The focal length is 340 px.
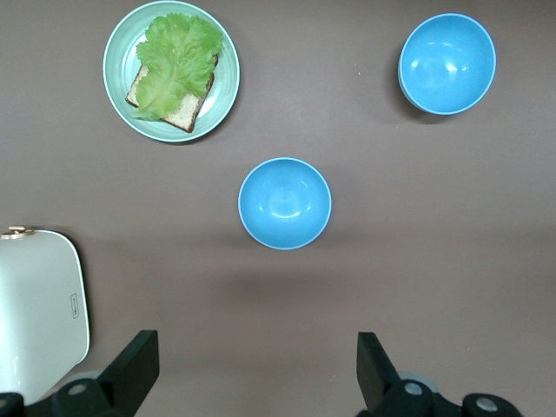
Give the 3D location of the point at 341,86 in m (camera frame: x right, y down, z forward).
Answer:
(0.095, -0.196, 0.524)

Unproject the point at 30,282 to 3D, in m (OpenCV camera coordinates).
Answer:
(-0.334, 0.094, 0.445)

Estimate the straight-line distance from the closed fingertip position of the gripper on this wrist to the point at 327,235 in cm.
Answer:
40.0

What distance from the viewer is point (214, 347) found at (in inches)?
22.88

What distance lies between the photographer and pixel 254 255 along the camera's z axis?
560mm

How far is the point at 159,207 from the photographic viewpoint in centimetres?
55.1

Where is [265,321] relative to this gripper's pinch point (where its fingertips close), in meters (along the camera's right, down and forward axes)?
(-0.016, 0.123, 0.410)

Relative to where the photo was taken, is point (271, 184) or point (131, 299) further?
point (131, 299)

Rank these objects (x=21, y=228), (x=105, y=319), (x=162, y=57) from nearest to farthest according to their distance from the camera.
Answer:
1. (x=162, y=57)
2. (x=21, y=228)
3. (x=105, y=319)

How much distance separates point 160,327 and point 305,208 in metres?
0.32

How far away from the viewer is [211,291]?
0.57 metres

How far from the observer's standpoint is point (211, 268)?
22.16 inches

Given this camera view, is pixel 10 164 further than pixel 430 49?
Yes

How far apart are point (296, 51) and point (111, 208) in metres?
0.39

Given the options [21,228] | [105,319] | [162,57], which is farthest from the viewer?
[105,319]

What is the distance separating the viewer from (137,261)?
1.847 feet

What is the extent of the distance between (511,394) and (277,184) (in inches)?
21.75

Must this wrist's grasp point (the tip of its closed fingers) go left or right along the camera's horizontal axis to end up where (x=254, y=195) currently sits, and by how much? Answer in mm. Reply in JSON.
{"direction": "left", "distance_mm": 30}

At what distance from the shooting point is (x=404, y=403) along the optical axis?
0.10 m

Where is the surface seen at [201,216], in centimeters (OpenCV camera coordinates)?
(-13.0, 0.7, 55.2)

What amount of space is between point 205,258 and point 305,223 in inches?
6.97

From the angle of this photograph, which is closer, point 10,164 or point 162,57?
point 162,57

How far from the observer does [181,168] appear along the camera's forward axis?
54.3 centimetres

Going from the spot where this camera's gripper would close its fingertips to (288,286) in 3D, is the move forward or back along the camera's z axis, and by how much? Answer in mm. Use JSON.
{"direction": "forward", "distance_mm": 402}

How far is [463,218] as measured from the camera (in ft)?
1.80

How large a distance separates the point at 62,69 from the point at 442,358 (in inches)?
31.06

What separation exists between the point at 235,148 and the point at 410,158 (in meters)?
0.28
